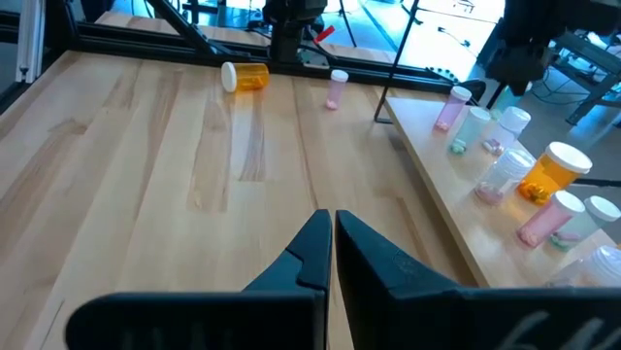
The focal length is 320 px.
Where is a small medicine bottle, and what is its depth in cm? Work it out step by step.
Position in the image: (564, 163)
Edges: (535, 203), (575, 149)
Size in pixels = sqrt((575 - 535)^2 + (203 - 149)^2) = 67 px
Physical size ≈ 7.2 cm
Depth = focal length * physical size / size in pixels = 320 * 7.2 / 67 = 34.4 cm
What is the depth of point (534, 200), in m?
0.373
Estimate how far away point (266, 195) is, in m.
0.368
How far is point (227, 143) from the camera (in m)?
0.421
